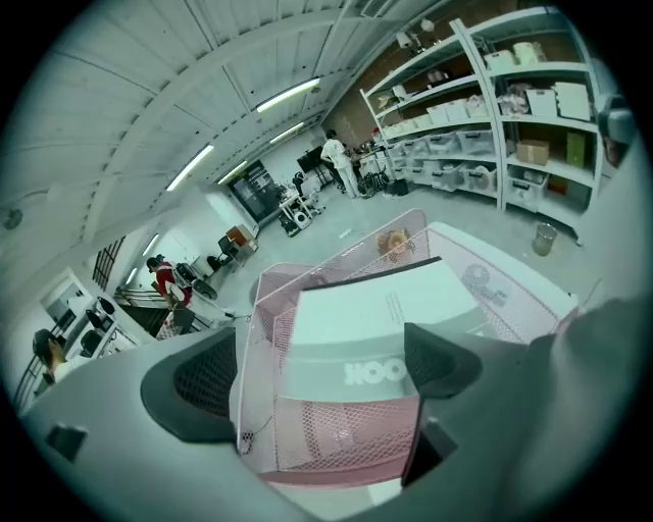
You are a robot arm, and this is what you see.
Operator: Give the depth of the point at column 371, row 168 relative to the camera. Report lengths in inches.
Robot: 128.1 inches
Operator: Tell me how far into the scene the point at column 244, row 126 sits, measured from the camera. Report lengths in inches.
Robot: 108.0 inches
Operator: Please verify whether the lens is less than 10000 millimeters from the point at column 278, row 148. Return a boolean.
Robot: true
